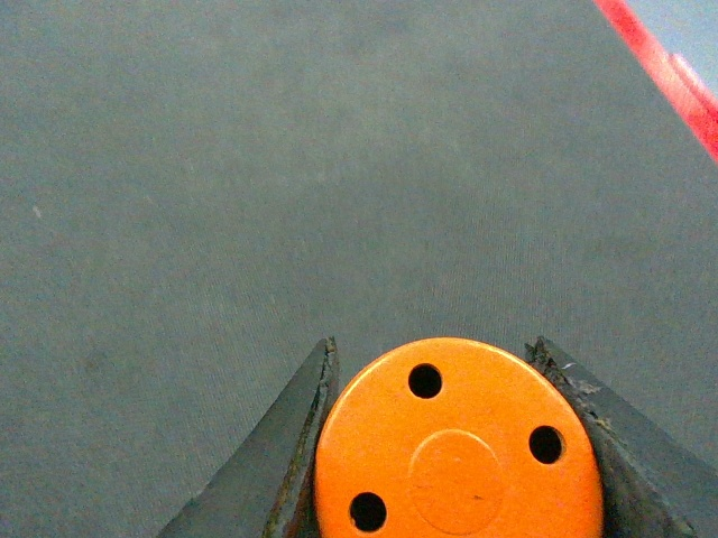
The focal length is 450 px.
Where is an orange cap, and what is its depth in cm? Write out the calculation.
Location: (447, 439)
Edge pixels: (321, 437), (587, 437)
Apparent size = 587 - 321 = 266 px
Real size: about 4.3 cm
Distance from the camera = focal length * real size / apparent size = 450 * 4.3 / 266 = 7.3 cm
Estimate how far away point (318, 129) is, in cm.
32.2
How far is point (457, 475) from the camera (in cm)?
6.8
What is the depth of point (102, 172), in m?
0.29
